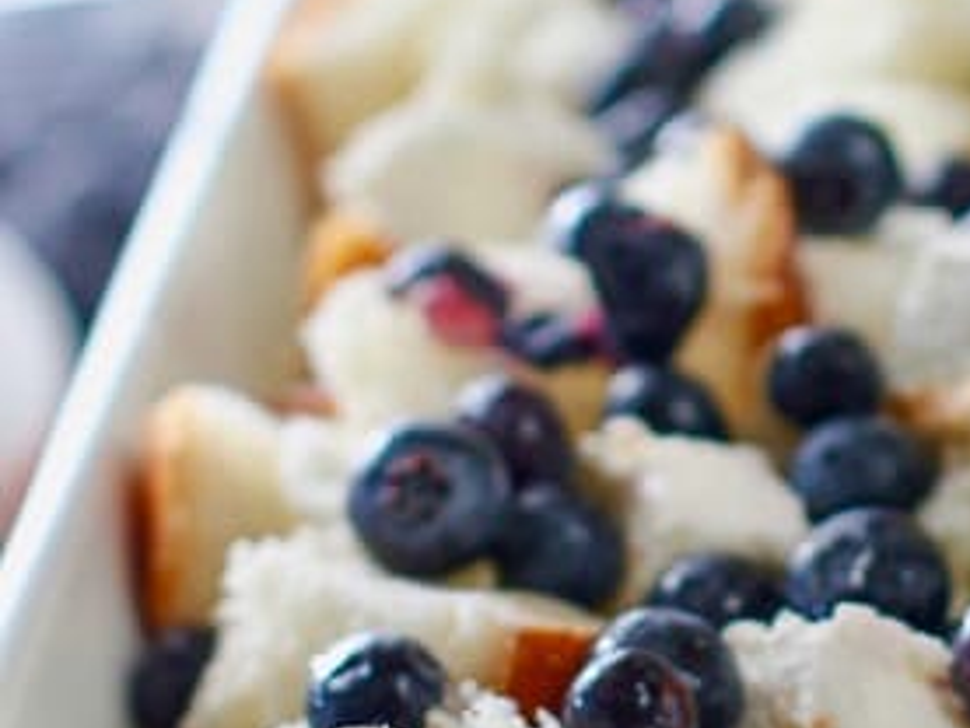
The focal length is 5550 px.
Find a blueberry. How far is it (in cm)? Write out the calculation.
Location: (635, 267)
Edge pixels: (572, 190), (684, 334)
Apparent span = √((684 − 572)² + (334 − 190)²) = 182 px
Actual span ≈ 1.7 cm
Distance = focal length × actual span / apparent span = 5550 × 1.7 / 182 = 51.8 cm
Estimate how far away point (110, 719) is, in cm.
48.4
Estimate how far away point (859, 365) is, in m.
0.51
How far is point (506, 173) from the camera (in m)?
0.56
